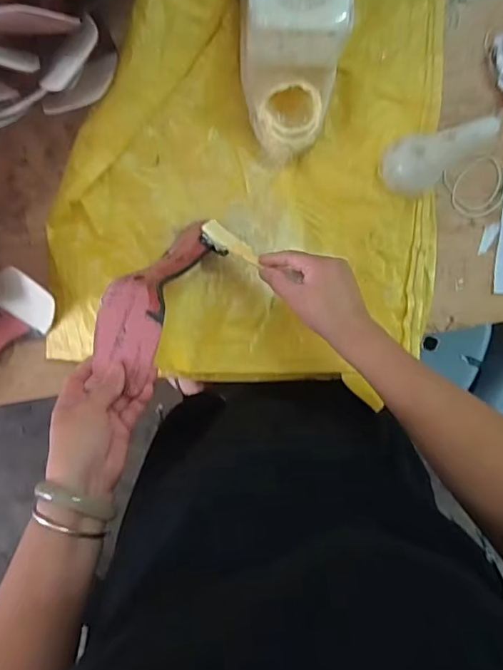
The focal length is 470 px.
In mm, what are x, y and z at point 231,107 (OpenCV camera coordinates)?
(-24, -272, 545)

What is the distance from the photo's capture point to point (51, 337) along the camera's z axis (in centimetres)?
57.8

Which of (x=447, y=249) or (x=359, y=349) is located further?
(x=447, y=249)

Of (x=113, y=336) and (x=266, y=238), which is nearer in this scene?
(x=113, y=336)

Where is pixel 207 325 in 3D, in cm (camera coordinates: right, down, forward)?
(-5.4, -1.3, 57.7)

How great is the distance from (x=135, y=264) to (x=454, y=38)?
1.572ft

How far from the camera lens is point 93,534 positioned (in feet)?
1.29

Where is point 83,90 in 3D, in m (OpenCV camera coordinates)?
(-0.197, -0.287, 0.534)

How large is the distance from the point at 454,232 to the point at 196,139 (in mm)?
344

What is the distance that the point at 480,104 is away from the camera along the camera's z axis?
1.887ft

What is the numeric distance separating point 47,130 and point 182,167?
0.17 m

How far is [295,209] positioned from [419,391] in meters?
0.28

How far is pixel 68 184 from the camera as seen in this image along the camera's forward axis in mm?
536

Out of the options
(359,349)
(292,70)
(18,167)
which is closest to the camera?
(359,349)

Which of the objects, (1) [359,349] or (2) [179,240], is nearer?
(1) [359,349]

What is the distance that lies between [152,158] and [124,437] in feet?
1.06

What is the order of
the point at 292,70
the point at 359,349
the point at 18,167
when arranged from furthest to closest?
the point at 18,167 → the point at 292,70 → the point at 359,349

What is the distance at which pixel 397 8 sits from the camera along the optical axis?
53.5 cm

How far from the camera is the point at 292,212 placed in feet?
1.88

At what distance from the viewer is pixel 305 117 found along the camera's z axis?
0.53 metres

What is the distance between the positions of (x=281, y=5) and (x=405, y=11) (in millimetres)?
194

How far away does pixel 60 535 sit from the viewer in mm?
382

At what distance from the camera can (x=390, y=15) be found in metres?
0.54
